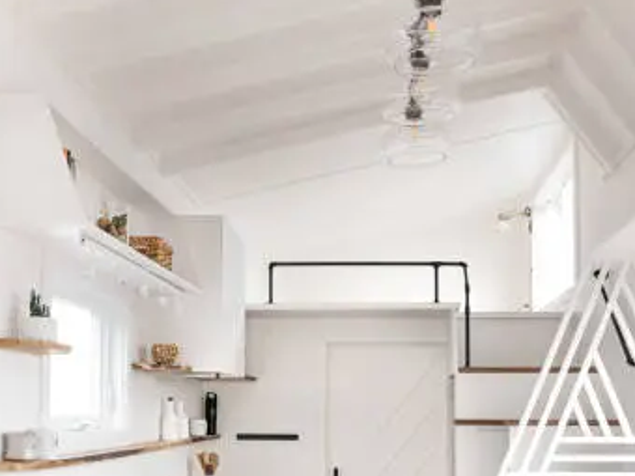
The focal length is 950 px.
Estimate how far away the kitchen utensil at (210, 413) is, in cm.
587.1
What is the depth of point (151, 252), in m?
4.059
